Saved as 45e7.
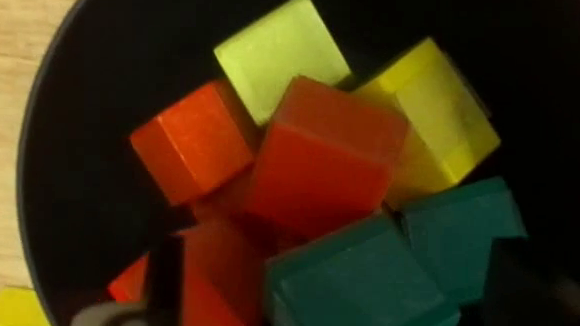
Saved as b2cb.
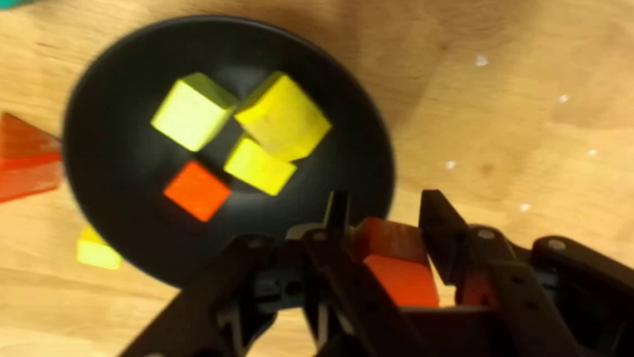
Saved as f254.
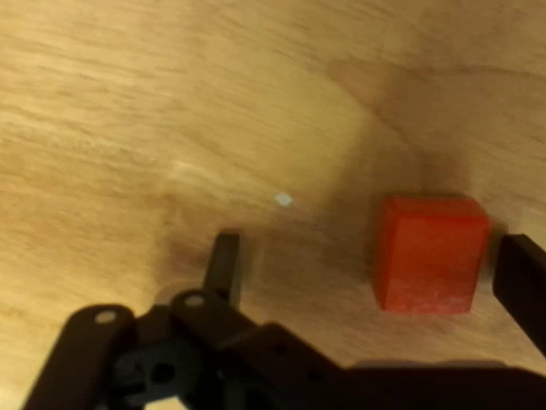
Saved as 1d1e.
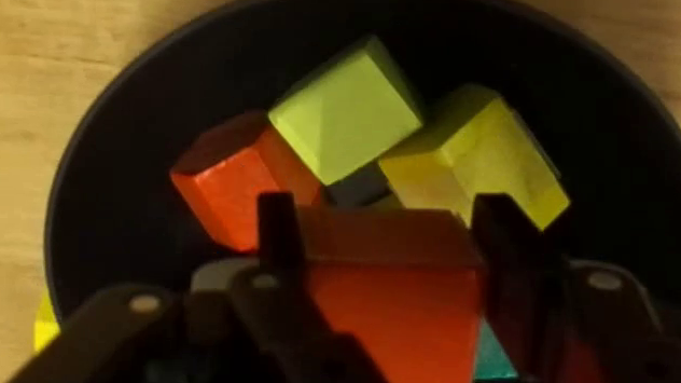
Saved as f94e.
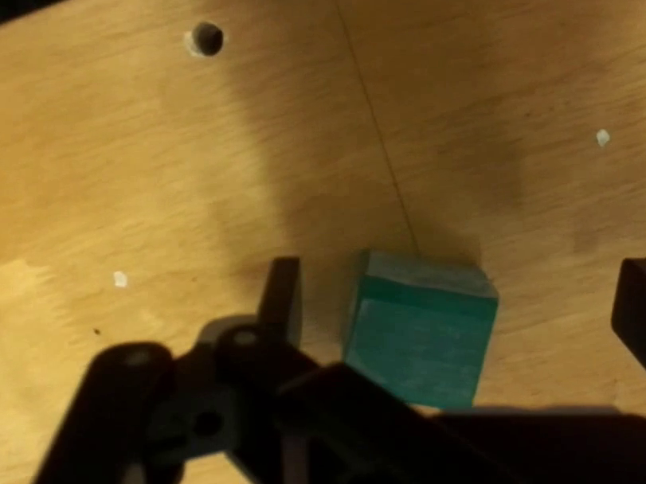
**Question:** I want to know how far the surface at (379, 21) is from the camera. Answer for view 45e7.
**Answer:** Around 25.0 cm.

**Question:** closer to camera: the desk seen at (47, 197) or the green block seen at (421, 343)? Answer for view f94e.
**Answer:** The green block, by the look of it.

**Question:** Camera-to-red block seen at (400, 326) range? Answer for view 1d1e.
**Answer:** It's roughly 15.7 cm from the lens.

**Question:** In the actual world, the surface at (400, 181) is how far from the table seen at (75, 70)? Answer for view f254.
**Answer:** roughly 10.0 cm

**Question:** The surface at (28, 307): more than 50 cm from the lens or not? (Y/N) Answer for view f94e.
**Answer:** N

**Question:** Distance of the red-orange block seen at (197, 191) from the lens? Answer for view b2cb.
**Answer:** Roughly 26.6 cm from the viewpoint.

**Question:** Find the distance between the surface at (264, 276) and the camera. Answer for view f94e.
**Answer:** The camera is 19.4 cm from the surface at (264, 276).

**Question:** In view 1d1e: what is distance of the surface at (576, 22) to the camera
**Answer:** Roughly 23.9 cm from the viewpoint.

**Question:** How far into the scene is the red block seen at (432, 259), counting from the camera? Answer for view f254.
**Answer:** About 14.1 cm from the camera.

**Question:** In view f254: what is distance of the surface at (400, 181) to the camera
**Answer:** I'd say 15.1 cm.

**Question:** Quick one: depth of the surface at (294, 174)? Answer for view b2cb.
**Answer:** It's roughly 28.2 cm from the lens.

